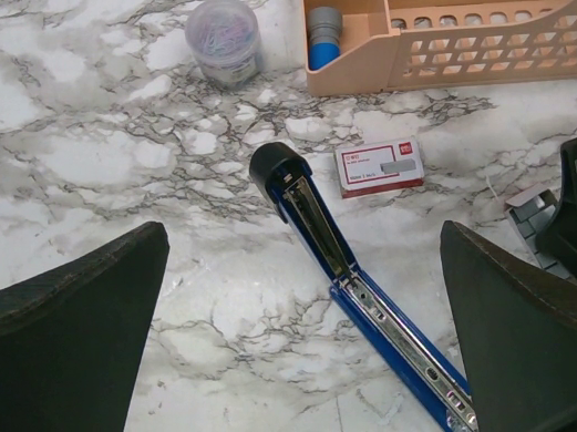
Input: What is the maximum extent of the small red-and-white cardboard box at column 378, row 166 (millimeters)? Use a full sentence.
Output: The physical length of the small red-and-white cardboard box at column 378, row 166 comes to roughly 67 millimeters.
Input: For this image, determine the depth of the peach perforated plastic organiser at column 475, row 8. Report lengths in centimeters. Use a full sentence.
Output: In this image, the depth of the peach perforated plastic organiser at column 475, row 8 is roughly 44.4 centimeters.
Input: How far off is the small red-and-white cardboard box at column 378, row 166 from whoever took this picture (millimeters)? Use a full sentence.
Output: In camera coordinates, the small red-and-white cardboard box at column 378, row 166 has a depth of 388 millimeters.
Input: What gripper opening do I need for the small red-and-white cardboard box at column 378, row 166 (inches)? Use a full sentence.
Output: The width of the small red-and-white cardboard box at column 378, row 166 is 1.6 inches.
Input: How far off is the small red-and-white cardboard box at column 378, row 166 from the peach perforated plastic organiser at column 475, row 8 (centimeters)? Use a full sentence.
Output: As the crow flies, the peach perforated plastic organiser at column 475, row 8 to the small red-and-white cardboard box at column 378, row 166 is 18.6 centimeters.
